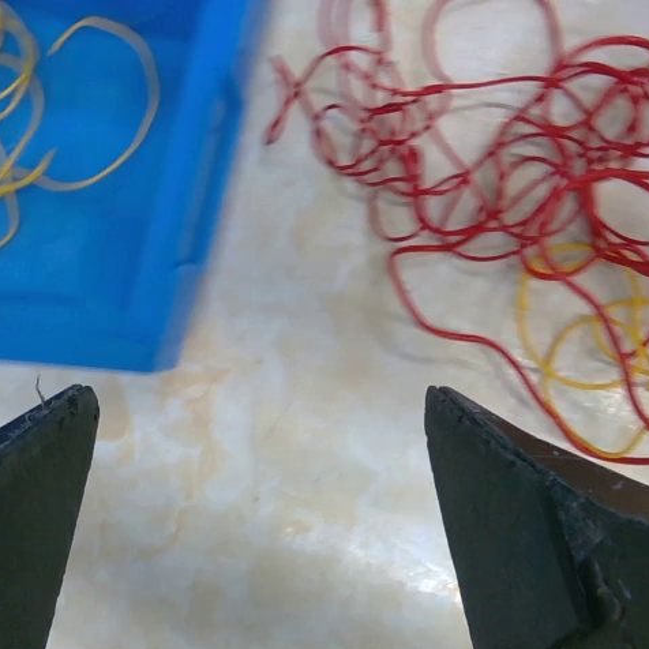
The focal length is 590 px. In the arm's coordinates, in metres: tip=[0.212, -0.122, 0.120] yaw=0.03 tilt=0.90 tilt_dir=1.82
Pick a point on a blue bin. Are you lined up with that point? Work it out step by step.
Blue bin: pixel (82, 246)
Where the gripper would land if it went straight down: (328, 371)
Offset right in the image ≈ -0.112 m
Offset up in the image ≈ 0.056 m
Image right, in the arm's axes = (cos(yaw), sin(yaw)) = (cos(0.03), sin(0.03)) = (1.000, 0.030)
Image up, in the arm's axes = (-sin(yaw), cos(yaw)) = (-0.030, 1.000)
Move = offset right × image right + offset up × image up = -0.112 × (1.000, 0.030) + 0.056 × (-0.030, 1.000) = (-0.114, 0.053) m
Goal = tip + move = (0.212, -0.122) + (-0.114, 0.053) = (0.098, -0.069) m
Length of the move = √((-0.114)² + 0.053²) = 0.126 m
Lined up (within 0.02 m)? 0.126 ≥ 0.02, so no
